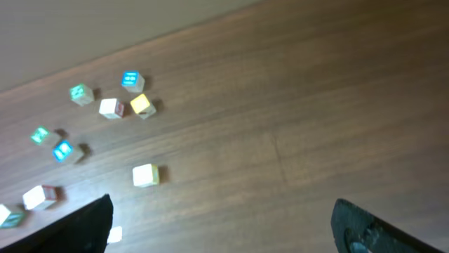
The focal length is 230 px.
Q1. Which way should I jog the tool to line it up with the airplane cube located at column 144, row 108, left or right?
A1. Looks like left.

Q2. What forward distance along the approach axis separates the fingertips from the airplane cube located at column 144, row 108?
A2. Close to 32.3 cm.

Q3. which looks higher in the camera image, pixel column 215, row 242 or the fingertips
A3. In the camera image, the fingertips appear higher than pixel column 215, row 242.

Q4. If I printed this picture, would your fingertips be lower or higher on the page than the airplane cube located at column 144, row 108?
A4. The fingertips are lower in the picture.

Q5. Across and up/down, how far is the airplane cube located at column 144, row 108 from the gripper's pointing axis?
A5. You'd move 14.7 cm left and 7.4 cm down.

